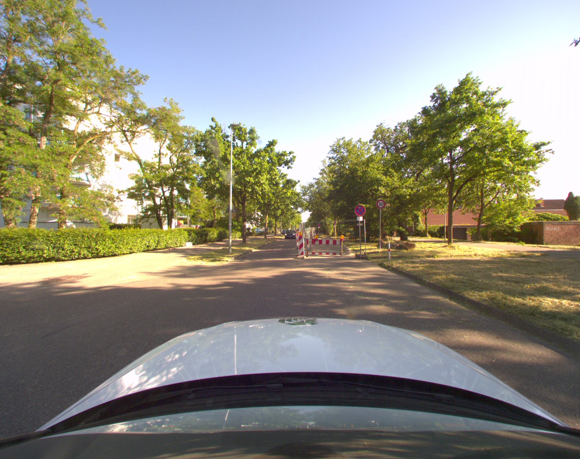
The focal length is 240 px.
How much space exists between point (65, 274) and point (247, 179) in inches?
493

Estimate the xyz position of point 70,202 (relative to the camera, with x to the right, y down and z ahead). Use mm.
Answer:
(-15244, -1854, 16744)

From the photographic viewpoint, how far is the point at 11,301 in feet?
19.2

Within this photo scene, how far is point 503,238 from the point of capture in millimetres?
22768

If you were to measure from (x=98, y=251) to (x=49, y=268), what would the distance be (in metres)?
2.45

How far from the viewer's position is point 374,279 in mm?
7225

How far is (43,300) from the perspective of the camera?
5.88 metres

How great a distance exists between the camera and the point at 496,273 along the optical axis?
269 inches

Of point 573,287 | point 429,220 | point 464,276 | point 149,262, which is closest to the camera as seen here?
point 573,287

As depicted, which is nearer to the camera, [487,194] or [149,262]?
[149,262]

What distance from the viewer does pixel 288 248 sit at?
66.8ft

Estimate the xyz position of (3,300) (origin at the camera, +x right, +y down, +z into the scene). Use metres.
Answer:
(-7.09, 1.72, 6.02)

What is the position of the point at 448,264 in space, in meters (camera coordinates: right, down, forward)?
(5.94, 1.30, 8.81)

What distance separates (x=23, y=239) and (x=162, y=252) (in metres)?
6.45

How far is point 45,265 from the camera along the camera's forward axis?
10781 millimetres

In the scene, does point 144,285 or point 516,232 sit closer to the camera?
point 144,285

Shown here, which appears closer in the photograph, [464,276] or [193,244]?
[464,276]

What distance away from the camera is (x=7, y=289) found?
7.03 metres

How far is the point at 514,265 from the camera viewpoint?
845 centimetres

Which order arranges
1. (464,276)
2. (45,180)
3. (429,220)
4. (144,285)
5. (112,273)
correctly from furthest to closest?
(429,220)
(45,180)
(112,273)
(144,285)
(464,276)

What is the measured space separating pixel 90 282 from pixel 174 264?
379 cm

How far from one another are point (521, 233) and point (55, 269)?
3578cm

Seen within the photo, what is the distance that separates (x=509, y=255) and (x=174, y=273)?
631 inches
